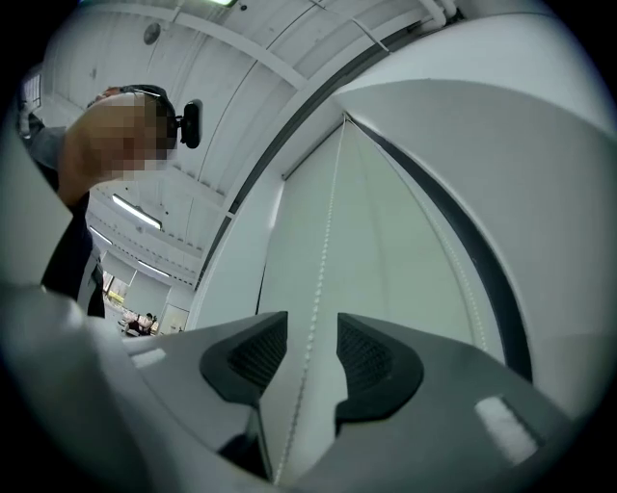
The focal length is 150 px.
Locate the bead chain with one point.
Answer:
(324, 249)

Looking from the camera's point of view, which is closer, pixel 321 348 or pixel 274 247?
pixel 321 348

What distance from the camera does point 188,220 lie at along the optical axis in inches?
77.21

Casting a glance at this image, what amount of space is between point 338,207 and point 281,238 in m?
0.35

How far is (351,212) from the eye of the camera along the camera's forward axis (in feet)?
1.34

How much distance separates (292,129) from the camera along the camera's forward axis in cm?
102.6

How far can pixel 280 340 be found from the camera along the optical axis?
87mm

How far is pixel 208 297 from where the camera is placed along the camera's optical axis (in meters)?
0.47

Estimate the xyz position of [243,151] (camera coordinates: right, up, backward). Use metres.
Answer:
(-0.703, 0.936, -1.238)

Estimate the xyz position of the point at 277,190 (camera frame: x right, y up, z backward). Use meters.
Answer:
(-0.277, 0.417, -1.058)

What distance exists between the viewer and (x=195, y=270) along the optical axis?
3.36m

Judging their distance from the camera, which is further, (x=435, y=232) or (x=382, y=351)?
(x=435, y=232)

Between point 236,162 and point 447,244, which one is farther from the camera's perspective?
point 236,162

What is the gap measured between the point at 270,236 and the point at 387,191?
2.160ft

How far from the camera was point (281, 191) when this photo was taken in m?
1.09

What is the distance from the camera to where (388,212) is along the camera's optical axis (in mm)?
315

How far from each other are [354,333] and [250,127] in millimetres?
1608

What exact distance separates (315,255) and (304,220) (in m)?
0.21
